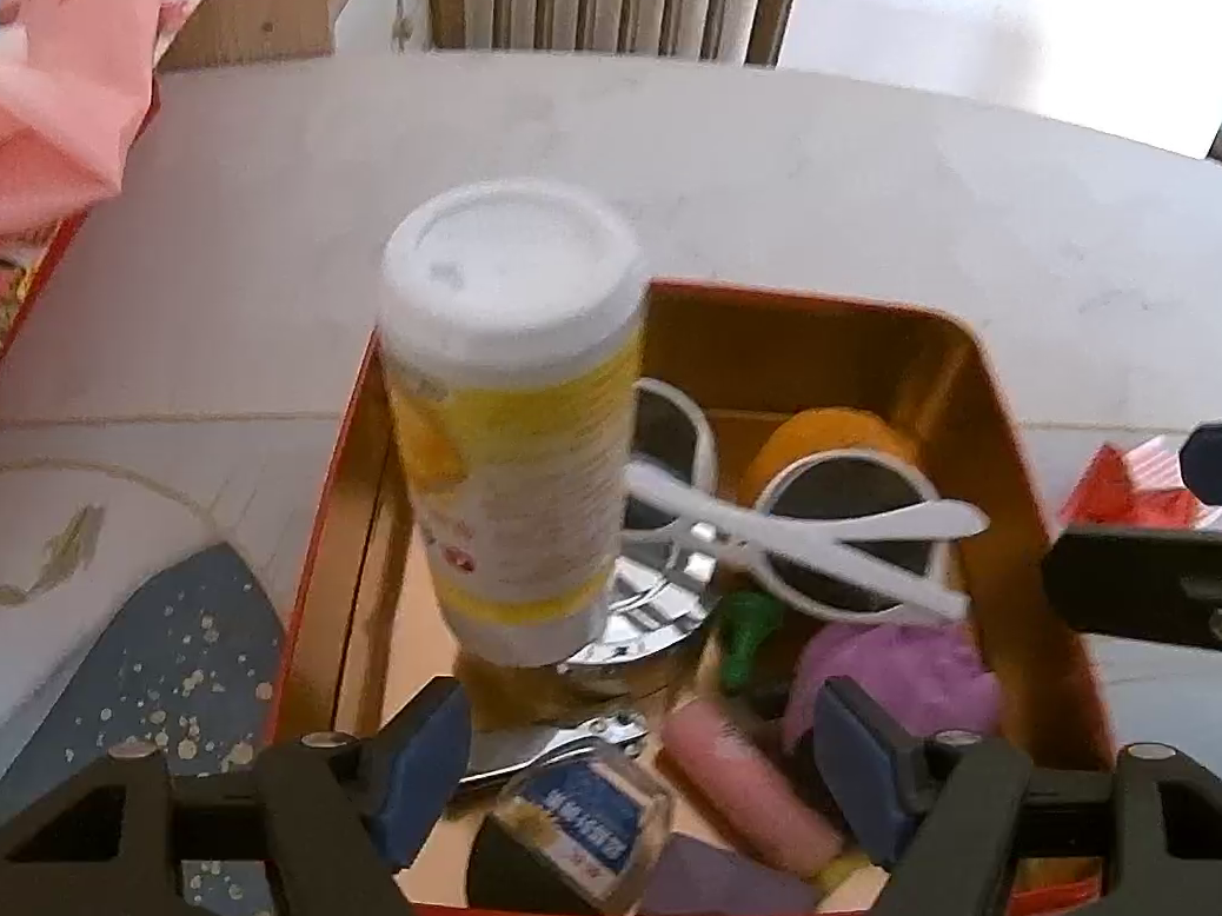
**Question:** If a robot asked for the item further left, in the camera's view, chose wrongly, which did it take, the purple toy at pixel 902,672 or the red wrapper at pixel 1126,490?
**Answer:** the red wrapper

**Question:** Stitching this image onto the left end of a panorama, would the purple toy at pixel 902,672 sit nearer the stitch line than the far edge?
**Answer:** yes

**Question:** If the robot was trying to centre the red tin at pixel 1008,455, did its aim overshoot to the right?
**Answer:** no

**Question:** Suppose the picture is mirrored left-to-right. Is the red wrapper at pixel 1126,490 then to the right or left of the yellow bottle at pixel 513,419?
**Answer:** left

